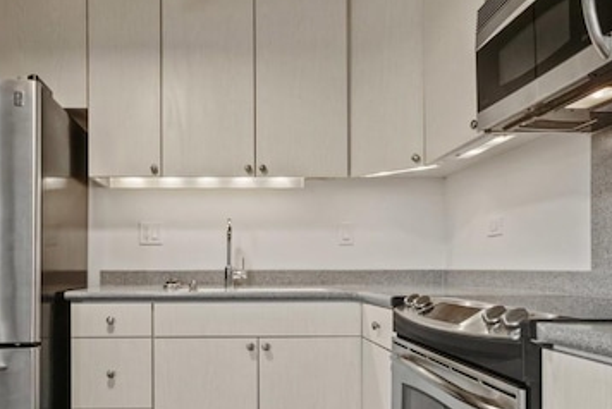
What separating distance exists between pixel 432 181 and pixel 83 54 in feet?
6.05

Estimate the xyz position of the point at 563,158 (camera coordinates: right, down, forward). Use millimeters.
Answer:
(866, -145, 2057)

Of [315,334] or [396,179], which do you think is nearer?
[315,334]

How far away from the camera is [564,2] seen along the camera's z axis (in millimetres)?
1385

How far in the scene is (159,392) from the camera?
2.18 metres

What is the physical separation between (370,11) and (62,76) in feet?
4.79

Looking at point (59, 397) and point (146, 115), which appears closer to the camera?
point (59, 397)

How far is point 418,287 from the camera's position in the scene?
2.79 m

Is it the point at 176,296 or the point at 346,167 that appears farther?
the point at 346,167

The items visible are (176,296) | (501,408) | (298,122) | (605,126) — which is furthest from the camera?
(298,122)

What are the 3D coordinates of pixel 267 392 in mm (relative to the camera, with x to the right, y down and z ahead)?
(-162, 786, 2237)

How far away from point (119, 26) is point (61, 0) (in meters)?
0.30

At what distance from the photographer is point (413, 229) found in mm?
2941

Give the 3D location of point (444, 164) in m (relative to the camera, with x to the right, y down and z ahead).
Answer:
(0.59, -0.17, 2.53)

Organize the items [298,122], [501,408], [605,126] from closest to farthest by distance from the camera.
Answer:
[501,408]
[605,126]
[298,122]

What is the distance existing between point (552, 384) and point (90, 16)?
8.07 feet

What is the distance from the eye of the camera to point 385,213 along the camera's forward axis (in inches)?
116

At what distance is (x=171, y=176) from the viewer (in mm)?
2587

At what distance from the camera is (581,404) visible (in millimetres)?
943

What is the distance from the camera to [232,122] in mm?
2635

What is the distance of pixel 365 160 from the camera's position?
2.65m

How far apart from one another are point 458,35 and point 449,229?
42.3 inches

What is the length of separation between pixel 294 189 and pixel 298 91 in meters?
0.50
